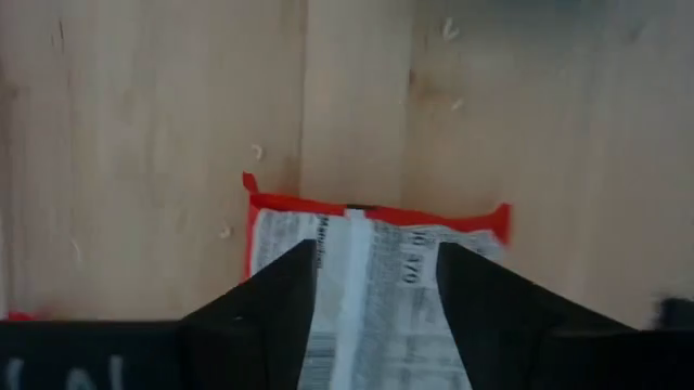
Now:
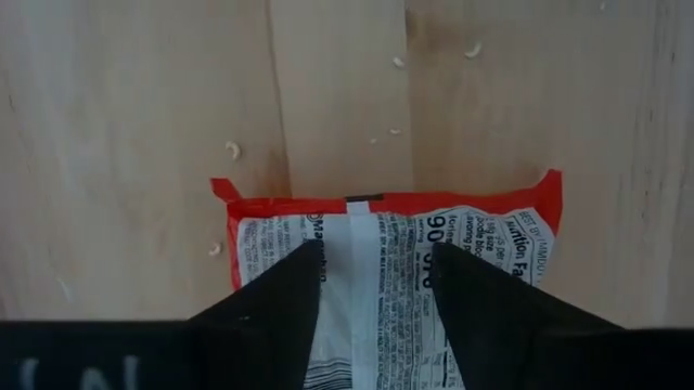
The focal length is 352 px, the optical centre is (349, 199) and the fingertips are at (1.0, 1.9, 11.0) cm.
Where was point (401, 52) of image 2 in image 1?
[403, 98]
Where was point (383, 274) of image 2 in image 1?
[373, 266]
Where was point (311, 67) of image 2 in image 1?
[331, 98]
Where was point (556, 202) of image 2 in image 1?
[505, 224]
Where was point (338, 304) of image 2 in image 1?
[332, 284]
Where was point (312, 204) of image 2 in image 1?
[319, 205]
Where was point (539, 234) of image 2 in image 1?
[494, 250]
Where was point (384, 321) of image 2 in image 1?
[370, 303]
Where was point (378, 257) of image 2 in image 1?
[371, 252]
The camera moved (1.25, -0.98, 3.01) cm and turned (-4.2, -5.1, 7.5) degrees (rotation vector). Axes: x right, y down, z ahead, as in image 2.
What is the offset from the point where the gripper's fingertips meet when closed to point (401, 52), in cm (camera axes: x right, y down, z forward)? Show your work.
In image 1: (403, 98)
Lens distortion: small
With the camera's turn undone = (403, 98) rotated by (4.2, 5.1, -7.5) degrees = (421, 59)
Parallax in x = 421 - 401 = 20 px
Pixels from centre = 421 - 349 = 72 px
Depth = (focal length * move right - pixels from centre * move ahead) / parallax = (352 * 1.25 - 72 * 3.01) / 20 = (440 - 216.72) / 20 = 223.28 / 20 = 11.2 cm
Right of the camera = (x - centre x) * depth / focal length = (401 - 349) * 11.2 / 352 = 1.7 cm
Down from the camera = (y - centre y) * depth / focal length = (52 - 199) * 11.2 / 352 = -4.7 cm
Offset = (right, down, depth) - fingertips = (1.7, -4.7, 11.2) - (1.0, 1.9, 11.0) = (0.7, -6.6, 0.2) cm
Would the fingertips close on that exact spot? no
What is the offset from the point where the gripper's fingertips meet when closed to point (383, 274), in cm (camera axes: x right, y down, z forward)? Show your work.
In image 1: (373, 266)
Lens distortion: small
With the camera's turn undone = (373, 266) rotated by (4.2, 5.1, -7.5) degrees = (411, 234)
Parallax in y = 234 - 274 = -40 px
Pixels from centre = 234 - 199 = 35 px
Depth = (focal length * move down - pixels from centre * move ahead) / parallax = (352 * (-0.98) - 35 * 3.01) / (-40) = (-344.96 - 105.35) / (-40) = -450.31 / (-40) = 11.3 cm
Right of the camera = (x - centre x) * depth / focal length = (383 - 349) * 11.3 / 352 = 1.1 cm
Down from the camera = (y - centre y) * depth / focal length = (274 - 199) * 11.3 / 352 = 2.4 cm
Offset = (right, down, depth) - fingertips = (1.1, 2.4, 11.3) - (1.0, 1.9, 11.0) = (0.1, 0.5, 0.3) cm
Would the fingertips close on that exact spot? yes
